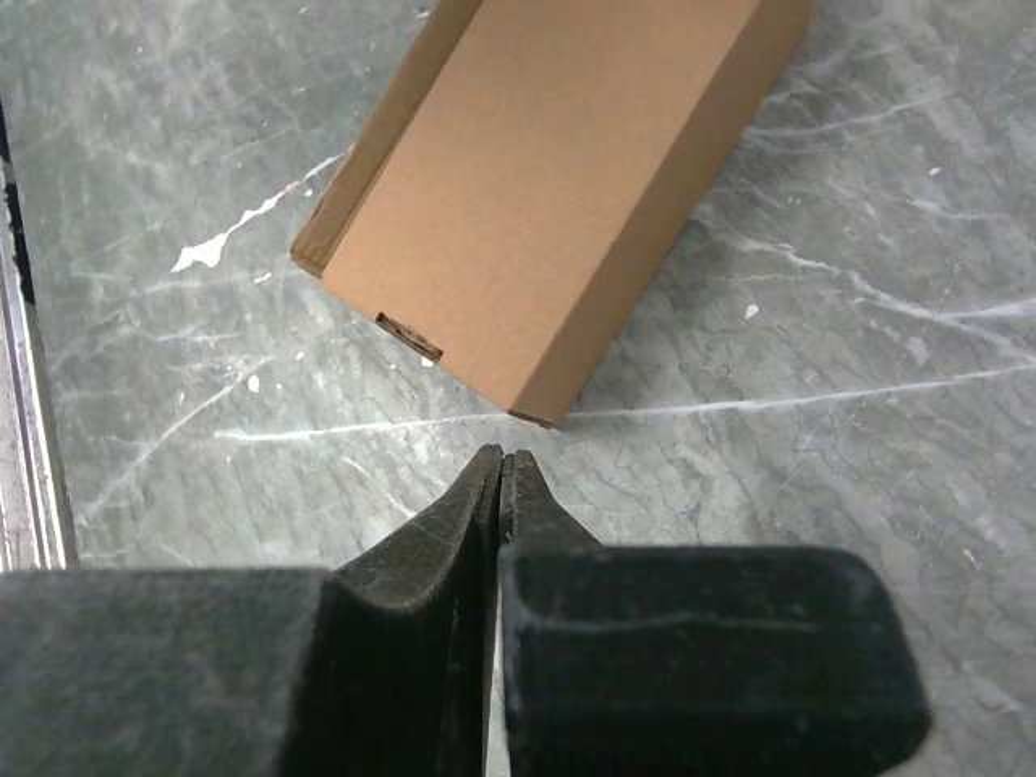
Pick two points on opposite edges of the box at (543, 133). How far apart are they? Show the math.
Actual span ~ 12.5 cm
Opposite edges: (412, 51), (683, 221)
Span in the image = sqrt((683 - 412)**2 + (221 - 51)**2) = 320 px
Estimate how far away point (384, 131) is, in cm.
24.8
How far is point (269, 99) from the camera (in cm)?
33.0
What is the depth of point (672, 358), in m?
0.236
